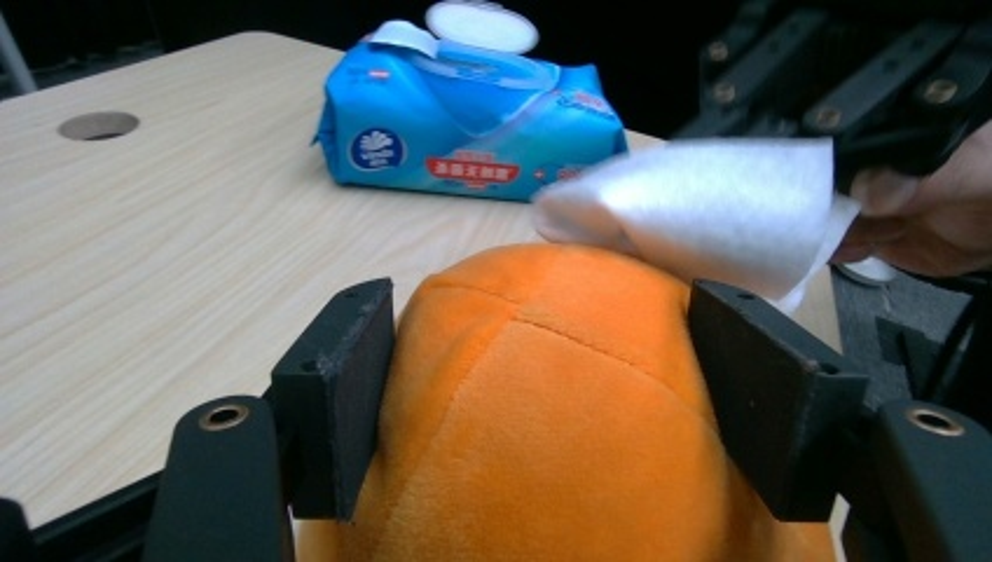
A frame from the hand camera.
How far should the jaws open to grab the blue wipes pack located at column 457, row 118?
10.5 cm

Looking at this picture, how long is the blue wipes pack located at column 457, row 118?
18.5 cm

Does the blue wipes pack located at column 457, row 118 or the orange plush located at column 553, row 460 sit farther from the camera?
the blue wipes pack

